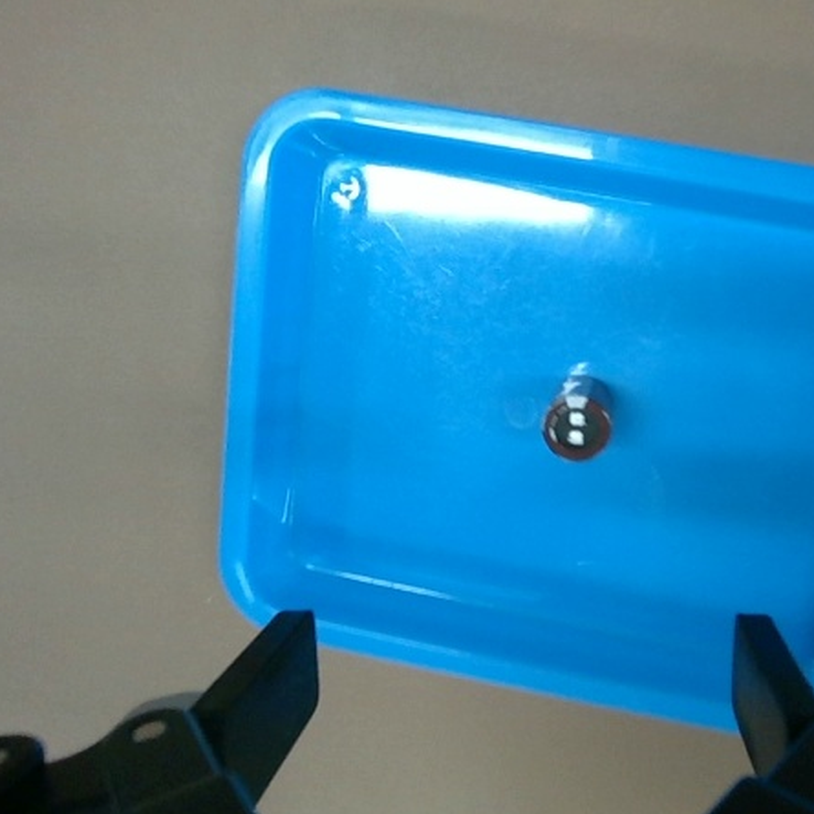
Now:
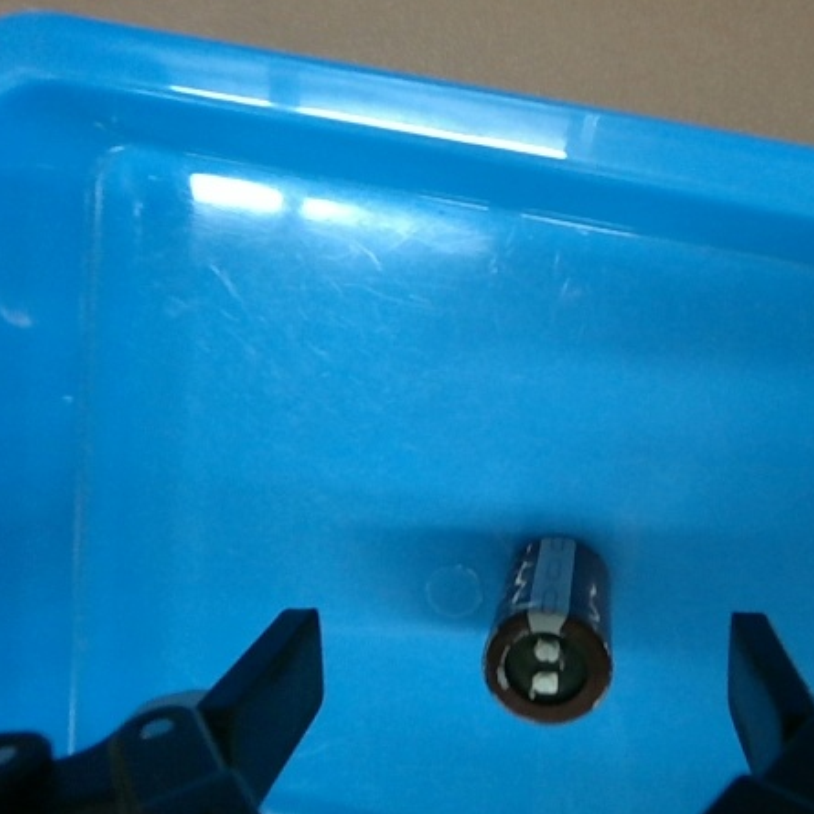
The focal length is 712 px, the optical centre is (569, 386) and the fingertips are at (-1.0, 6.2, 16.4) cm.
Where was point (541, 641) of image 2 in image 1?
[573, 413]
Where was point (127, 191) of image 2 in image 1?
[339, 179]
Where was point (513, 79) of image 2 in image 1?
[556, 114]
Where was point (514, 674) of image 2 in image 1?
[559, 432]
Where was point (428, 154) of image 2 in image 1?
[513, 157]
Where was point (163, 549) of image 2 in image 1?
[352, 392]
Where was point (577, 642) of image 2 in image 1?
[592, 415]
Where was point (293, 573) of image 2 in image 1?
[428, 404]
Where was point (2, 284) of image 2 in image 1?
[273, 241]
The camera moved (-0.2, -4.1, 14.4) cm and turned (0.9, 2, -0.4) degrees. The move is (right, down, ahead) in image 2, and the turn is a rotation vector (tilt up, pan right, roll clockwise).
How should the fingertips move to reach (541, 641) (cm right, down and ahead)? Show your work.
In image 1: (573, 413)
Lens distortion: small
Corrected for the turn = (573, 413) rotated by (-0.9, -2, 0.4) degrees = (548, 424)
Disparity in y = 424 - 641 = -217 px
Pixels from centre = 424 - 386 = 38 px
Depth = (focal length * move down - pixels from centre * move ahead) / disparity = (712 * (-4.1) - 38 * 14.4) / (-217) = (-2919.2 - 547.2) / (-217) = -3466.4 / (-217) = 16.0 cm
Right of the camera = (x - centre x) * depth / focal length = (541 - 569) * 16.0 / 712 = -0.6 cm
Down from the camera = (y - centre y) * depth / focal length = (641 - 386) * 16.0 / 712 = 5.7 cm
Offset = (right, down, depth) - fingertips = (-0.6, 5.7, 16.0) - (-1.0, 6.2, 16.4) = (0.4, -0.5, -0.4) cm
If I closed now, would that point be between the fingertips? yes
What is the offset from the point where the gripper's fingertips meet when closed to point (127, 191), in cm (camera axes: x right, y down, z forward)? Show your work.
In image 1: (339, 179)
Lens distortion: small
Corrected for the turn = (339, 179) rotated by (-0.9, -2, 0.4) degrees = (314, 187)
Disparity in x = 314 - 127 = 187 px
Pixels from centre = 314 - 569 = -255 px
Depth = (focal length * move right - pixels from centre * move ahead) / disparity = (712 * (-0.2) - (-255) * 14.4) / 187 = (-142.4 - (-3672)) / 187 = 3529.6 / 187 = 18.9 cm
Right of the camera ~ -11.9 cm
Down from the camera ~ -5.3 cm
Offset = (right, down, depth) - fingertips = (-11.9, -5.3, 18.9) - (-1.0, 6.2, 16.4) = (-10.9, -11.5, 2.5) cm
If I closed now, would that point be between the fingertips? no
